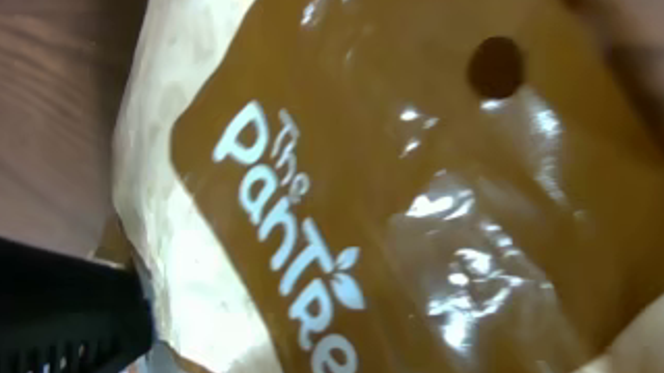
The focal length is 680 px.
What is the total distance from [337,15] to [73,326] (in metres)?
0.110

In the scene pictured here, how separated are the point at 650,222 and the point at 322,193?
0.054 meters

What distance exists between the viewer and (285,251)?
125mm

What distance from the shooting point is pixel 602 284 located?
88 mm

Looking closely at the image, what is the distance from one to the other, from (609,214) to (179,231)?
0.090 m

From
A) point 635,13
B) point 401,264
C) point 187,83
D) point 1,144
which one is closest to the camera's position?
point 635,13

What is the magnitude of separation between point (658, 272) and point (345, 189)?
2.02 inches

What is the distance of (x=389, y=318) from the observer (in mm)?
111

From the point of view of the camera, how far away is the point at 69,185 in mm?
269

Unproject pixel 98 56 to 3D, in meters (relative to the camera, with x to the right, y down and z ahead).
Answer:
(-0.069, -0.038, 0.213)

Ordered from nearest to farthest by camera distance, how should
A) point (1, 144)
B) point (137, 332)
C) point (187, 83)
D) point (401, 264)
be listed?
point (401, 264) → point (187, 83) → point (137, 332) → point (1, 144)

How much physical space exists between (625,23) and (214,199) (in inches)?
3.25

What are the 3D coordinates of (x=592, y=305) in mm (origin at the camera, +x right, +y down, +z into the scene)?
(36, 16, 89)

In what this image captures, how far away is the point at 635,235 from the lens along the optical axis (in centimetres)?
8.5

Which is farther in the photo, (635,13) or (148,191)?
(148,191)

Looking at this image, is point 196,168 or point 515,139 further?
point 196,168

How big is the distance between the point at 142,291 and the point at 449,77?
12.6 cm

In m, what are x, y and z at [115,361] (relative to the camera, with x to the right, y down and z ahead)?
(-0.060, 0.049, 0.190)

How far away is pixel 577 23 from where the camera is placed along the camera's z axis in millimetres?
88

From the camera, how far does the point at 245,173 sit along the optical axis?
0.424 feet

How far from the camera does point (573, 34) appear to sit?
0.088m

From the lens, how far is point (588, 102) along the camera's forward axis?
87 millimetres
